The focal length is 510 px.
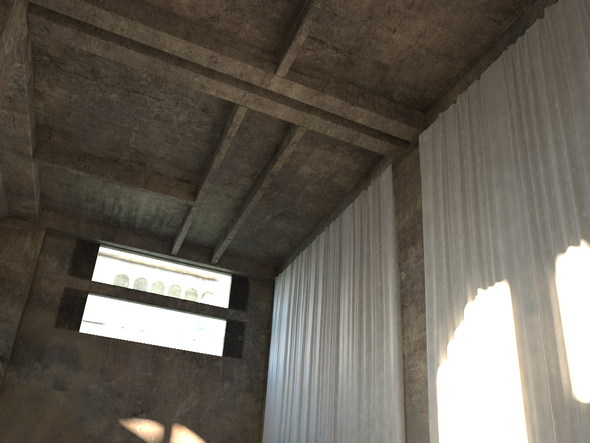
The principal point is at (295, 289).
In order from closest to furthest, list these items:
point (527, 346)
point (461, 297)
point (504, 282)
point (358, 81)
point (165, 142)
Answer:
point (527, 346)
point (504, 282)
point (461, 297)
point (358, 81)
point (165, 142)

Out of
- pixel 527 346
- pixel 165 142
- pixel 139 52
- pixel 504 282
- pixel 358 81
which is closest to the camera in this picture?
pixel 527 346

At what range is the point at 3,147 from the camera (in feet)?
41.8

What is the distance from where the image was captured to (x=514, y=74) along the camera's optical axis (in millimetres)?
8661

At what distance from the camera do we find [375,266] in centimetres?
1170

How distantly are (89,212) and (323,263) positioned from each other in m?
7.93

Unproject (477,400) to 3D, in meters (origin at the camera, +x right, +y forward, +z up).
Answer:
(2.85, 7.89, -1.71)

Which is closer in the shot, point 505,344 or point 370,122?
point 505,344

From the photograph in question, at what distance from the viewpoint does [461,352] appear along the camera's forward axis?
843cm

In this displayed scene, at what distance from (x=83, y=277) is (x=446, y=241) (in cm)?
1212

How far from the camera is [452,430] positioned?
8144 millimetres

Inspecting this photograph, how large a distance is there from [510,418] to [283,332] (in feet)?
33.0

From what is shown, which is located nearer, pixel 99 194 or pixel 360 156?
pixel 360 156

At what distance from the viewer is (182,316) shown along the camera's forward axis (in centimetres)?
4546

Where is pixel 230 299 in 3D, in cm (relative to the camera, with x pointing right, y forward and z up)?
(-236, 1842, -33)

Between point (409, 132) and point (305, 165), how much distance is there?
10.5 ft

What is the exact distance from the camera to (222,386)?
56.5ft

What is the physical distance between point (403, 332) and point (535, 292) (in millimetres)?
3487

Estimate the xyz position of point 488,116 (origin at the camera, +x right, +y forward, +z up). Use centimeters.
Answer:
(347, 908, 310)

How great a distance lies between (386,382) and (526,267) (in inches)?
153

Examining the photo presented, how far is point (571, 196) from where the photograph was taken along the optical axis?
23.0ft

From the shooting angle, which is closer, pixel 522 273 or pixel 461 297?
pixel 522 273

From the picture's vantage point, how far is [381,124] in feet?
36.5
